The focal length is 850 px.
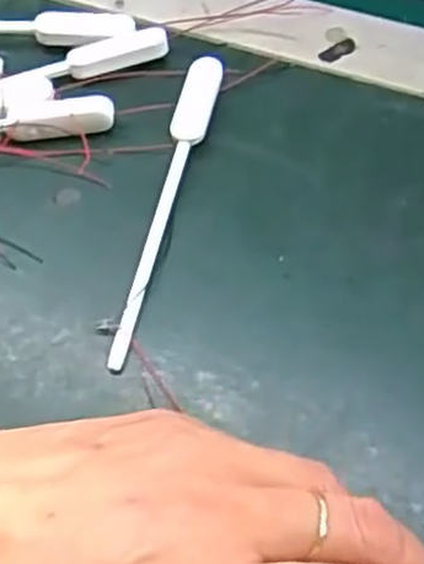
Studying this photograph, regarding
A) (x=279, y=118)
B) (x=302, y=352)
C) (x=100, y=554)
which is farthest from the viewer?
(x=279, y=118)

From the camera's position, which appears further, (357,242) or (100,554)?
(357,242)

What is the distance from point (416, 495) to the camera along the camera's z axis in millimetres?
285

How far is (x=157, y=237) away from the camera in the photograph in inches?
13.14

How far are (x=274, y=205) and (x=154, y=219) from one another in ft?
0.160

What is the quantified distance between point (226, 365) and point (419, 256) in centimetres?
8.7

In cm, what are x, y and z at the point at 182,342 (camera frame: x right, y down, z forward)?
(-1.1, 2.2, 31.4)

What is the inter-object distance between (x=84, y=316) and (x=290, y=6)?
7.15 inches

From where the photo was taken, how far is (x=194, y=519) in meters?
0.200

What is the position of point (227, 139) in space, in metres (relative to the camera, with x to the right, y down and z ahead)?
(0.007, -0.061, 0.358)

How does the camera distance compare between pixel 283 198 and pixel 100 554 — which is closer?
pixel 100 554

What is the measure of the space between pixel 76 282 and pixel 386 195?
0.128m

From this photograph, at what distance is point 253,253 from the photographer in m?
0.331

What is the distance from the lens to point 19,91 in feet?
1.206

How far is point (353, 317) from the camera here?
317 millimetres

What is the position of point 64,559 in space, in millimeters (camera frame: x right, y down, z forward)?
(-34, 64, 201)

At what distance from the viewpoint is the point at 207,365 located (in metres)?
0.310

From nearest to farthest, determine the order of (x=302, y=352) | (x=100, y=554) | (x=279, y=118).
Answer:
(x=100, y=554), (x=302, y=352), (x=279, y=118)

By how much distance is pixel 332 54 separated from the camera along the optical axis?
0.380 m

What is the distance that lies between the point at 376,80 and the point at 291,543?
0.231 m

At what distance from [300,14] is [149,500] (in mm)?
263

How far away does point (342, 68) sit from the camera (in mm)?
377
